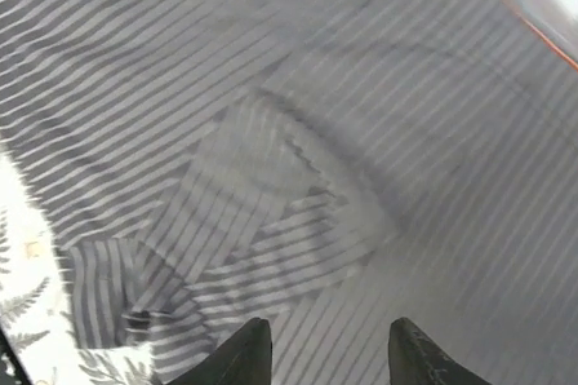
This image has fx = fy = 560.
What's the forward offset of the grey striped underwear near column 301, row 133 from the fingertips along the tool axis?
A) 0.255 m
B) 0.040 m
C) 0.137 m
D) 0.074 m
C) 0.137 m
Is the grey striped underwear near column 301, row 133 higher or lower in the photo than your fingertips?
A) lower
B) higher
B) higher
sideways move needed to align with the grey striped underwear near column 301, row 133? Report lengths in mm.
14 mm to the left
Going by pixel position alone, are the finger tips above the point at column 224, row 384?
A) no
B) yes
B) yes
